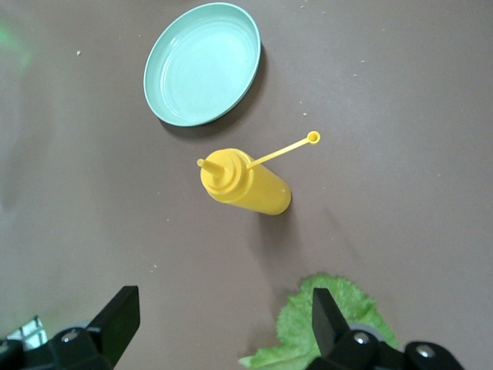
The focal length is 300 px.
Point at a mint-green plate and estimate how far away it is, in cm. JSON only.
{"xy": [202, 62], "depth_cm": 46.1}
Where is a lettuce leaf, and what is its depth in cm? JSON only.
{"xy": [296, 351], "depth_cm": 31.6}
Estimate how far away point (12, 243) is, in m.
0.557
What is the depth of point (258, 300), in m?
0.358
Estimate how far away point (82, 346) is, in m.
0.097
